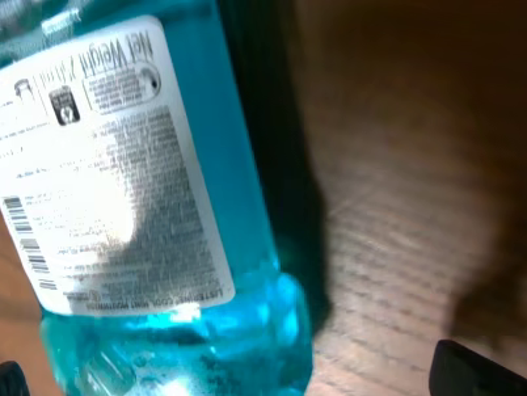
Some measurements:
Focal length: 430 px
Query: To slide the barcode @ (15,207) to the nearest side edge of the photo, which way should it move, left or right? Format: JSON
Result: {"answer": "left"}
Query: For the teal mouthwash bottle @ (91,80) to be deleted by the crop, which half of the frame should be trimmed off, right or left? Format: JSON
Result: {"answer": "left"}
Query: Panning which way, left or right, would be a mistake if you want the barcode centred in the shot? Format: JSON
Result: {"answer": "right"}
Query: If the goal is to get the teal mouthwash bottle @ (91,80) farther from the photo's vertical midline, should I tap its right or left side? Format: JSON
Result: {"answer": "right"}
